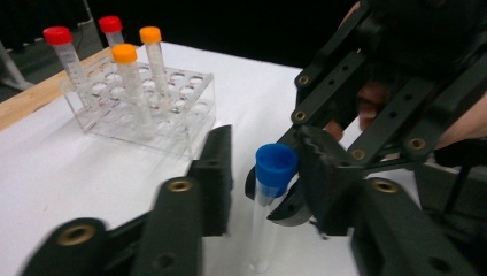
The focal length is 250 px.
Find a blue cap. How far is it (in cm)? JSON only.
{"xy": [276, 158], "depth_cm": 10.5}
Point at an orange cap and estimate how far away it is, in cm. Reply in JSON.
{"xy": [124, 54], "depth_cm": 23.0}
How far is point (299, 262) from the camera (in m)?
0.21
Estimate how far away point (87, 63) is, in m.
0.50
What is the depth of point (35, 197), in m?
0.25
